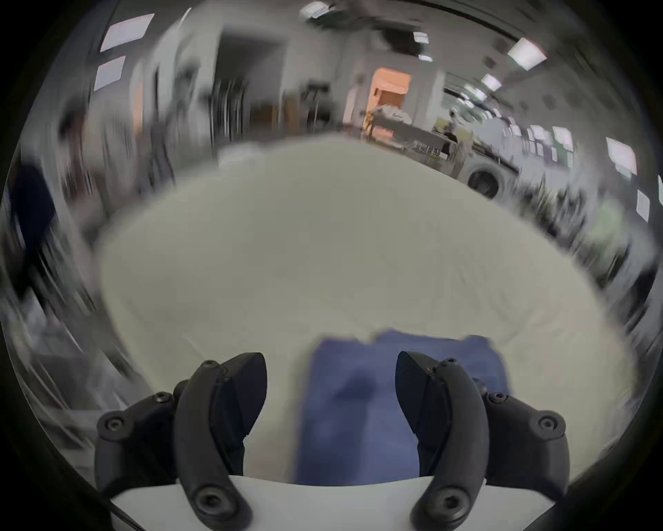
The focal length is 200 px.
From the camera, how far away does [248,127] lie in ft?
12.229

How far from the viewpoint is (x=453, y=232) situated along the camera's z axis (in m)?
0.399

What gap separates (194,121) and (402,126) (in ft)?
12.384

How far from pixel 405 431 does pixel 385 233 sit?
0.311m

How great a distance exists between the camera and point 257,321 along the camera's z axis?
8.12 inches

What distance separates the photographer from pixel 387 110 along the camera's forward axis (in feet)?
4.915

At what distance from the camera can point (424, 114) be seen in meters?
4.472

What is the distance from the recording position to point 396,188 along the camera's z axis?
0.509 meters

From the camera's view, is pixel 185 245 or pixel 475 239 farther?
pixel 475 239

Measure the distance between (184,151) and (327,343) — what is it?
4224mm

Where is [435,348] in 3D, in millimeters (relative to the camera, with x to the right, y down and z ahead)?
(128, 103, 207)

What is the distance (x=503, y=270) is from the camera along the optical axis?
332 millimetres

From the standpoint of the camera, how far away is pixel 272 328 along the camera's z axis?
0.672ft

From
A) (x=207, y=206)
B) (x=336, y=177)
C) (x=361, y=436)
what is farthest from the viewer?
(x=336, y=177)

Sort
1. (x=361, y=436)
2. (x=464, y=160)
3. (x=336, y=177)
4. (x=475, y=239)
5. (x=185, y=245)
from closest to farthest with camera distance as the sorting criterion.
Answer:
(x=361, y=436)
(x=185, y=245)
(x=475, y=239)
(x=336, y=177)
(x=464, y=160)

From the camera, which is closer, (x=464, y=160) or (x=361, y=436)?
(x=361, y=436)

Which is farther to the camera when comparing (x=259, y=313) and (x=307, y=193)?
(x=307, y=193)

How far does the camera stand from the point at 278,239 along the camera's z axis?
0.995 feet

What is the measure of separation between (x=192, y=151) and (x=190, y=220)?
145.02 inches

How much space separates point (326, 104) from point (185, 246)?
6.441 metres

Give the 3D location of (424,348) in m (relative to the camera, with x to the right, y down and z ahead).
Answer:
(0.112, 0.101, 0.207)

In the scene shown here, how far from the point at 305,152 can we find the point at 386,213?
417 mm

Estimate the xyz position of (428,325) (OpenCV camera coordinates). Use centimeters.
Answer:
(12.7, 7.9, 23.1)
